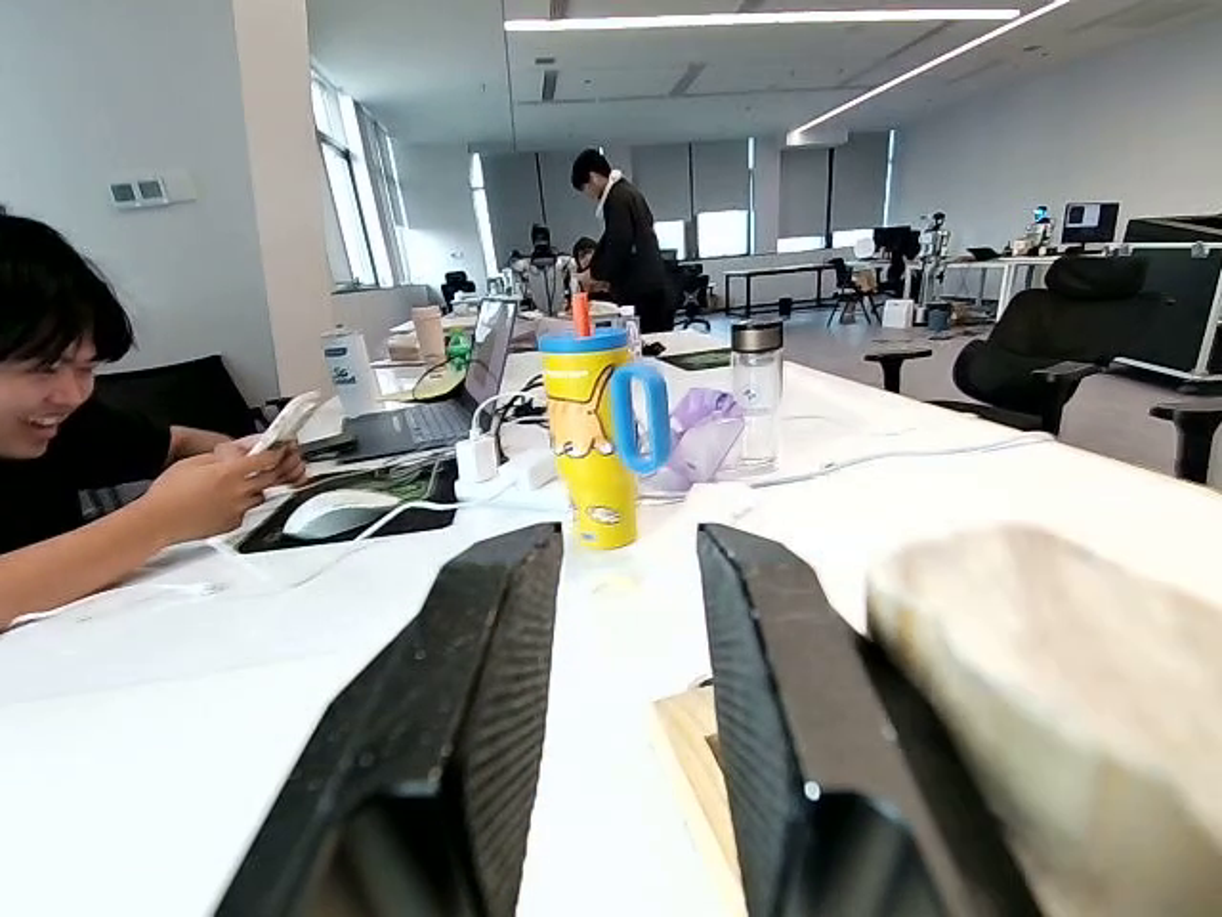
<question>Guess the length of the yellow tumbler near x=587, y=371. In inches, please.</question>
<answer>Based on the photo, the length of the yellow tumbler near x=587, y=371 is estimated at 8.3 inches.</answer>
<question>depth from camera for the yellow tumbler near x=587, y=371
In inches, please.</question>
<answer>The yellow tumbler near x=587, y=371 has a depth from the camera of 20.0 inches.</answer>
